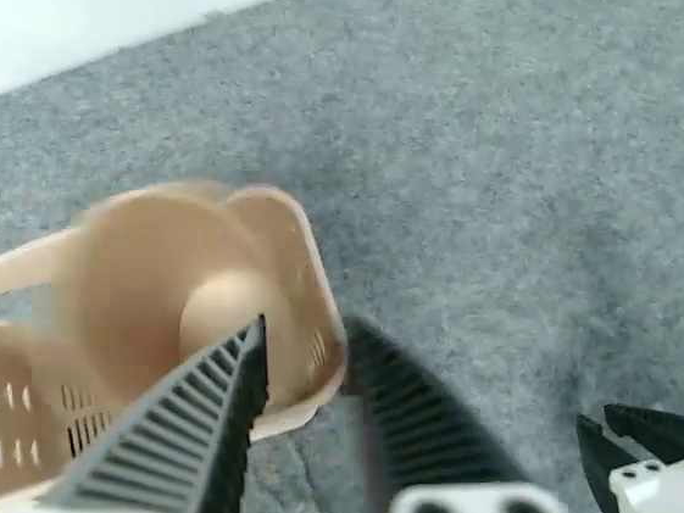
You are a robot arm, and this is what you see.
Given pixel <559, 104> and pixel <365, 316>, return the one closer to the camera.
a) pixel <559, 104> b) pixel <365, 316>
b
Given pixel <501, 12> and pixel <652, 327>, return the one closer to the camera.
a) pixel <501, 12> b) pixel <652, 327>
b
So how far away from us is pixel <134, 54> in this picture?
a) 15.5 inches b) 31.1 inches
a
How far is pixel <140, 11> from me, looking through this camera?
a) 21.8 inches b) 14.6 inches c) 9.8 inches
b
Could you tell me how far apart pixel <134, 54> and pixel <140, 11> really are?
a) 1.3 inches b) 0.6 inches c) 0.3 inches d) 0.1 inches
a
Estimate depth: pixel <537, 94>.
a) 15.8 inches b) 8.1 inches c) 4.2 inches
a
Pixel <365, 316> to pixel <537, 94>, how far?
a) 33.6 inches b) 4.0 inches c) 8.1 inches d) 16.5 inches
c
